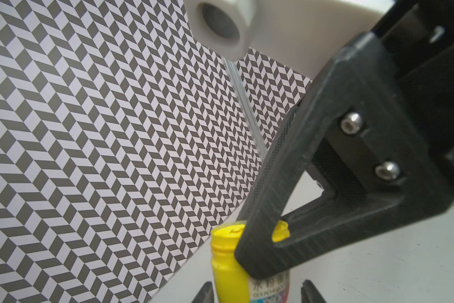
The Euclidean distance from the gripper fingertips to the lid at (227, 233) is 3 centimetres.
